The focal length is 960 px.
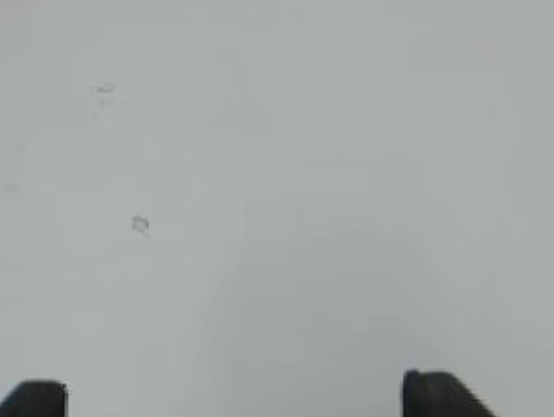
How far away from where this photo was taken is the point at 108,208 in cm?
42.0

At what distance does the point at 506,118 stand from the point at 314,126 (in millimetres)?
95

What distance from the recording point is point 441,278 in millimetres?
411

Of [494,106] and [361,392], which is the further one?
[494,106]

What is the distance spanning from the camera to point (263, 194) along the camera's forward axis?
43.2 centimetres

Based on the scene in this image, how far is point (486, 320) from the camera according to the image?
0.40m

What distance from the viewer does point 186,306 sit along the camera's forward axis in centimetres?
39.1

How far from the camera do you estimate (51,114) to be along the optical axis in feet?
1.49

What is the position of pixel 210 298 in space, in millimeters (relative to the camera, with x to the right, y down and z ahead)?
(-28, 37, 395)

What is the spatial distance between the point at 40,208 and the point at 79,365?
0.267 feet

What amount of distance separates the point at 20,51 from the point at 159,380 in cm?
19.8

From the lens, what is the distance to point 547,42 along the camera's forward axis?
51.1 cm

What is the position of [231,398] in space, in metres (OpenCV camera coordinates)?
(-0.017, 0.073, 0.367)

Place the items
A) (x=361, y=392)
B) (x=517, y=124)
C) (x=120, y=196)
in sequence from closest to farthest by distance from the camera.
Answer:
(x=361, y=392)
(x=120, y=196)
(x=517, y=124)

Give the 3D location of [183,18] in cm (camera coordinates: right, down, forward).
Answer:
(-4.9, -9.8, 50.2)

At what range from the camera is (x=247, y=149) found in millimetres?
449

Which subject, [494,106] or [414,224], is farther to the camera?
[494,106]

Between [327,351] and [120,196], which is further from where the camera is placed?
[120,196]

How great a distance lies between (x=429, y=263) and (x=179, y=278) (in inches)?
4.26

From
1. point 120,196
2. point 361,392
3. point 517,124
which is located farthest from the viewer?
point 517,124

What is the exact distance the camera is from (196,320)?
0.39 m

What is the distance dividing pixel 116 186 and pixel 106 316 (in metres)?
0.07

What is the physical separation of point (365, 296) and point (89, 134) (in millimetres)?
151
